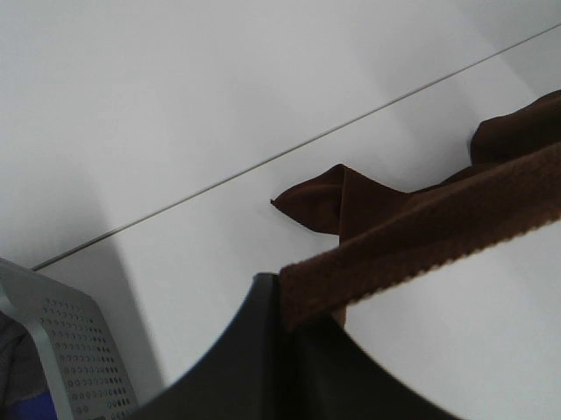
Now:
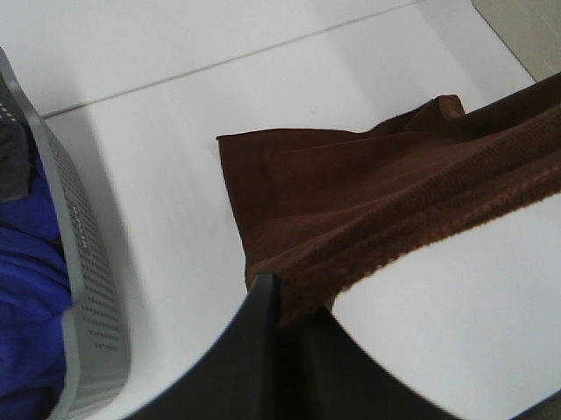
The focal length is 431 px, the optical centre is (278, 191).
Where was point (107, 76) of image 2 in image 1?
[135, 194]
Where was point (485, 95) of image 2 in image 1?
out of view
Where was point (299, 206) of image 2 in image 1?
hidden
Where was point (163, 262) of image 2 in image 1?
out of view
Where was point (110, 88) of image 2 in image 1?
[140, 209]
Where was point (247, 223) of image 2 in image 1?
hidden
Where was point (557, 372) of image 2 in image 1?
out of view
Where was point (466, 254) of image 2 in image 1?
out of view
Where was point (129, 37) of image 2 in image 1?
[157, 141]
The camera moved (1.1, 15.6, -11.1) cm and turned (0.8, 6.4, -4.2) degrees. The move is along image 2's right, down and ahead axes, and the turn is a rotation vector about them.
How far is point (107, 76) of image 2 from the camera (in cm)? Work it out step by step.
Match in image 1: (135, 194)
Lens distortion: small
Corrected for the turn = (135, 194) rotated by (-0.8, -6.4, 4.2) degrees = (79, 188)
Parallax in y = 188 - 76 = 112 px
Pixels from centre = 188 - 191 = -3 px
Depth = (focal length · move down - pixels from centre · move ahead) / parallax = (431 · 15.6 - (-3) · (-11.1)) / 112 = (6723.6 - 33.3) / 112 = 6690.3 / 112 = 59.7 cm
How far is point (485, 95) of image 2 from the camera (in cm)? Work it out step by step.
Match in image 1: out of view, so can't triangulate
Estimated depth ≈ 63.6 cm
